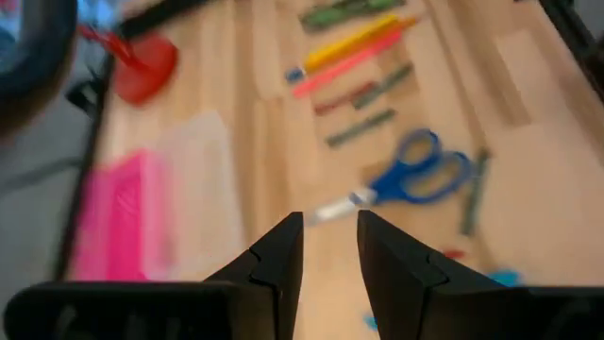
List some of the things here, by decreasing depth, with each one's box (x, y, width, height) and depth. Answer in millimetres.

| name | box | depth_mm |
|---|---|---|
| small red object | [80, 27, 97, 79] | 574 |
| blue plastic piece | [286, 68, 19, 16] | 443 |
| pink marker | [294, 29, 108, 69] | 423 |
| yellow marker | [304, 14, 114, 60] | 420 |
| translucent plastic lid | [143, 111, 101, 169] | 402 |
| small red object | [314, 81, 64, 34] | 401 |
| dark green crayon | [326, 109, 70, 38] | 374 |
| dark green crayon | [352, 63, 61, 47] | 372 |
| blue scissors | [307, 128, 167, 97] | 325 |
| dark green crayon | [461, 149, 29, 87] | 282 |

